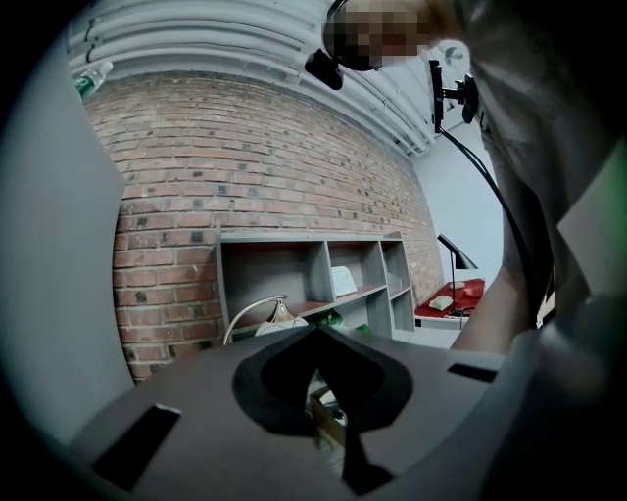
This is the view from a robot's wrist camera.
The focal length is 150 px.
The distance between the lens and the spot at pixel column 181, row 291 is 345 millimetres.
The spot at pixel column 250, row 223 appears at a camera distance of 510 millimetres.
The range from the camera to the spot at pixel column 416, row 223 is 1705 millimetres.
